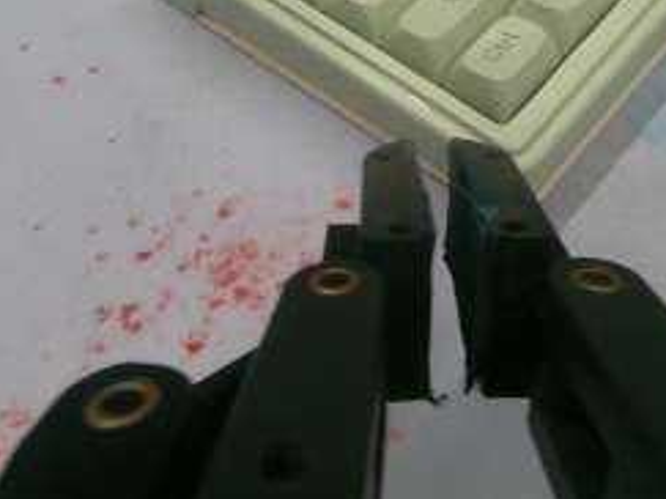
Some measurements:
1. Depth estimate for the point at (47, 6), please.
Estimated at 21.6 centimeters.
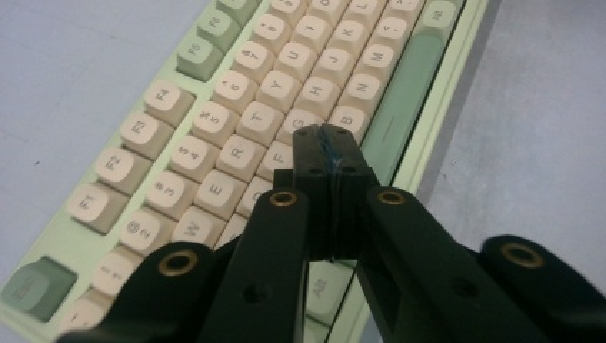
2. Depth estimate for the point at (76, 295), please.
Estimated at 12.5 centimeters.
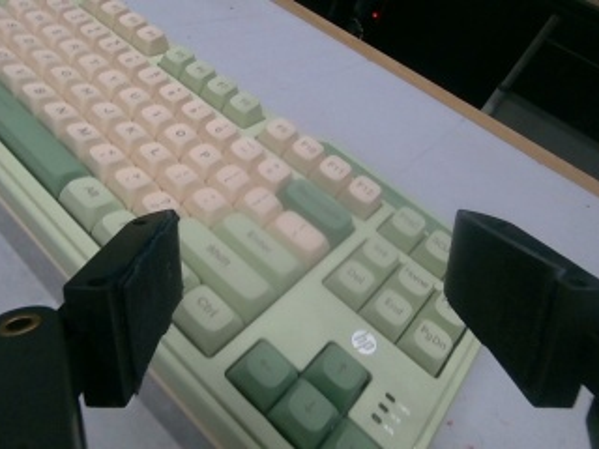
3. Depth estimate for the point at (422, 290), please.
Estimated at 17.5 centimeters.
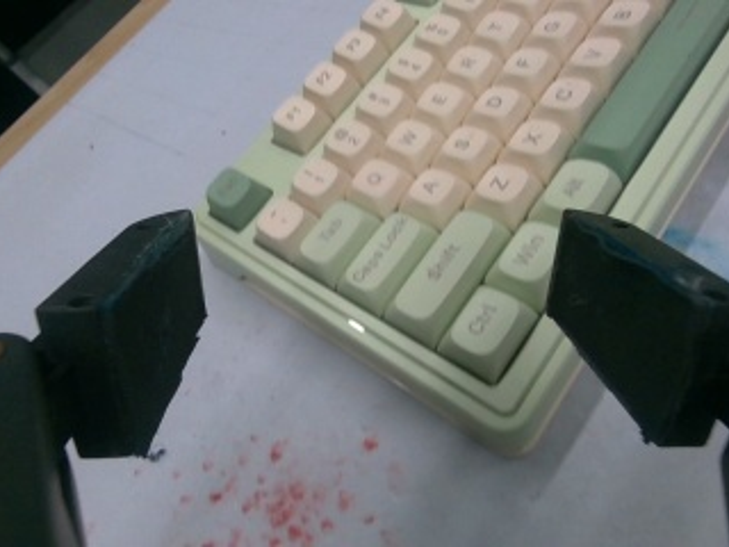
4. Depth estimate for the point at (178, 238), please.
Estimated at 9.4 centimeters.
